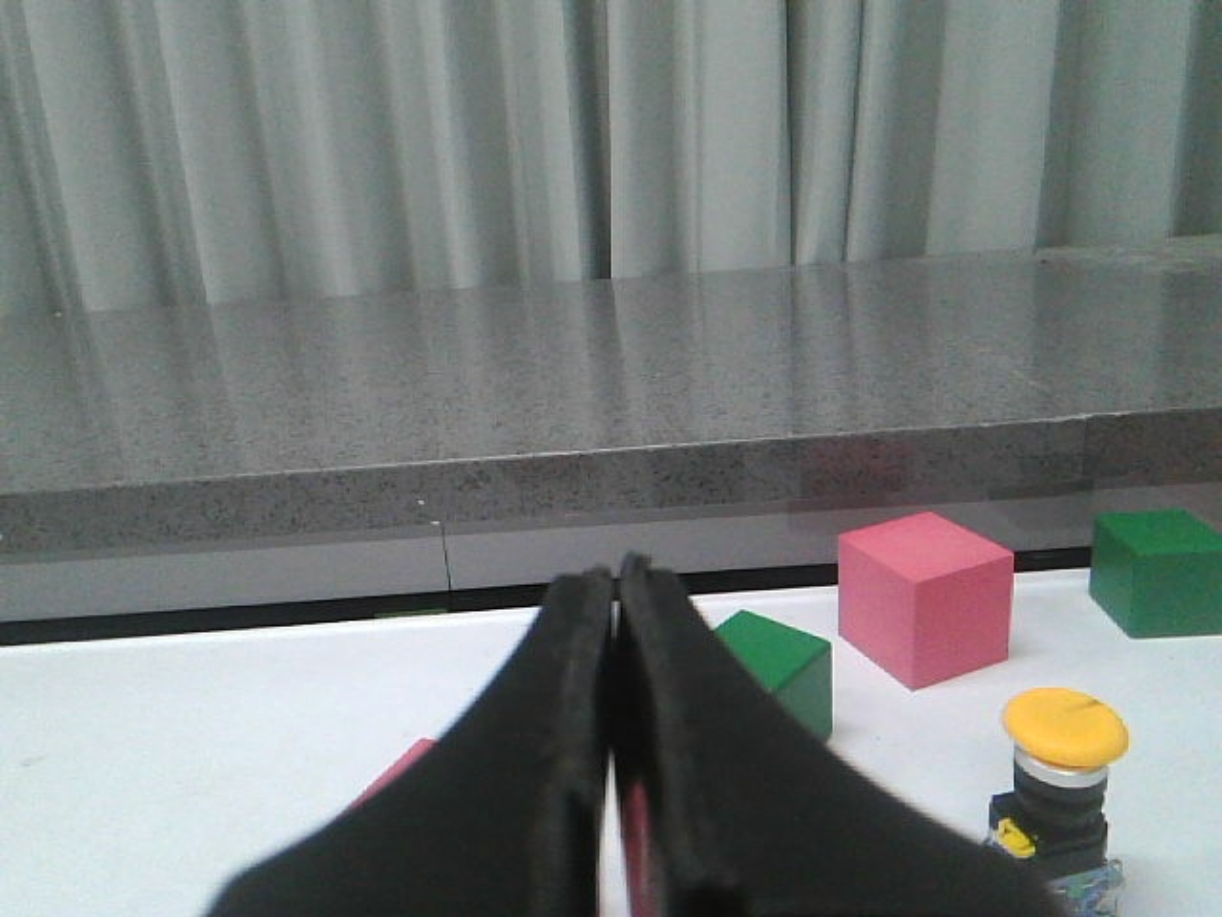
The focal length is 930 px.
In a photo editor, should I drag the green cube located at column 1156, row 564 right or left to bring it horizontally closer to the pink cube located at column 927, row 587? left
Which of the image's two halves, right or left, should you print if you want the green cube located at column 1156, row 564 in the print? right
